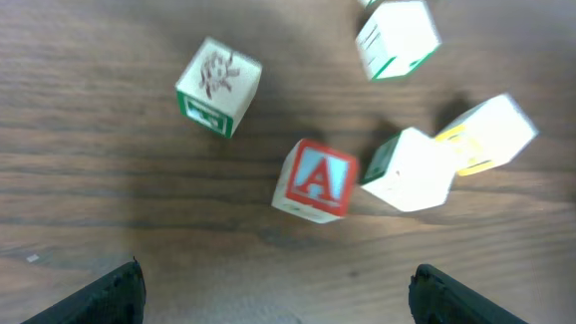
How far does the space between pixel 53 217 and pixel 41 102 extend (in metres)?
0.060

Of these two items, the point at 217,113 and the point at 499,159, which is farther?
the point at 499,159

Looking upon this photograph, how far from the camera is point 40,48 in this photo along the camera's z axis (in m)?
0.166

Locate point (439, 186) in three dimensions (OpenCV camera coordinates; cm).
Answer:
(7.6, 1.2, 16.3)

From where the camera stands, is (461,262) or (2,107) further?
(461,262)

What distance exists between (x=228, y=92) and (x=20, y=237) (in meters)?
0.116

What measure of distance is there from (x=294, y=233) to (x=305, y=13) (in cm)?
14.0

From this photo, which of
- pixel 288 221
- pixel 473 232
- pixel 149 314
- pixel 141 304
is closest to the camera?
pixel 141 304

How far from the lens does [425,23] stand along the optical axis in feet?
0.626

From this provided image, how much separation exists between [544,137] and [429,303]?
21.1 centimetres

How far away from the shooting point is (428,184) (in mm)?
162

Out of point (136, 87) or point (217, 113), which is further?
point (136, 87)

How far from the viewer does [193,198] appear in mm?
164

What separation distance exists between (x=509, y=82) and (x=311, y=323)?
0.216 m

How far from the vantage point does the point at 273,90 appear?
19.1 centimetres

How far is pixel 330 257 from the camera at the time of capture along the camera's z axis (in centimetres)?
17.2

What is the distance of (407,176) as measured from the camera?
16.1cm

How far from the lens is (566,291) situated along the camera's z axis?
0.201 m

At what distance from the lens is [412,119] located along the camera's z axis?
20.8 cm

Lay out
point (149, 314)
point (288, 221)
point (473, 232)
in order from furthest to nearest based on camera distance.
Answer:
point (473, 232), point (288, 221), point (149, 314)

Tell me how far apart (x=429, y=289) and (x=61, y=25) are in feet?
0.697

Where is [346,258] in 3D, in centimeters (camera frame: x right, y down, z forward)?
(3.1, 5.2, 17.4)

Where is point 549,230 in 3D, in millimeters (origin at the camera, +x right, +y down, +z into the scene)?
(168, 44, 210)
